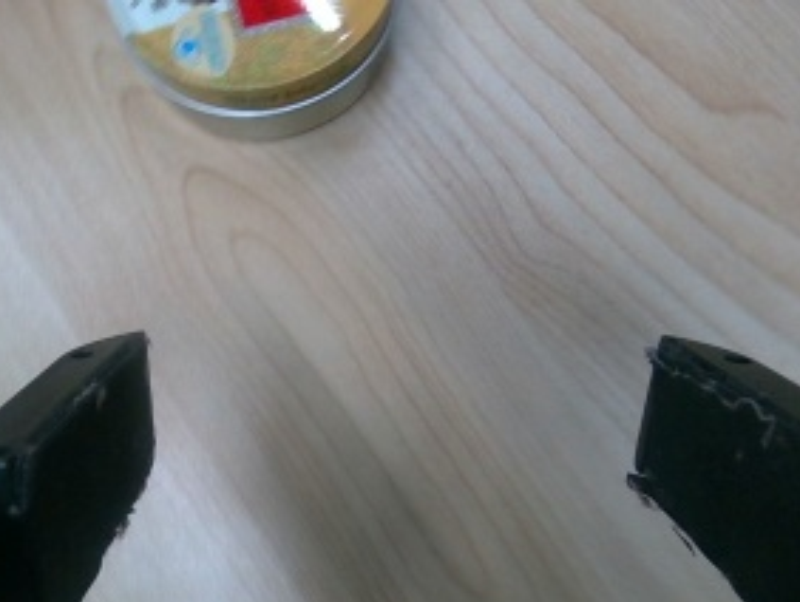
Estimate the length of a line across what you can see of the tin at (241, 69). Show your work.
Actual size ≈ 5.3 cm
Edge pixels: (146, 69), (373, 69)
Size in pixels = 373 − 146 = 227 px
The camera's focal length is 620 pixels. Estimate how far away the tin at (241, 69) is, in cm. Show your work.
Depth = focal length × actual size / size in pixels = 620 × 5.3 / 227 = 14.5 cm
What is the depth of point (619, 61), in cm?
16.4
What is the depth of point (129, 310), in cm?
15.6
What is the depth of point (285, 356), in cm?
15.4
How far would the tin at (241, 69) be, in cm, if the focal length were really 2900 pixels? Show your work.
Depth = focal length × actual size / size in pixels = 2900 × 5.3 / 227 = 67.7 cm
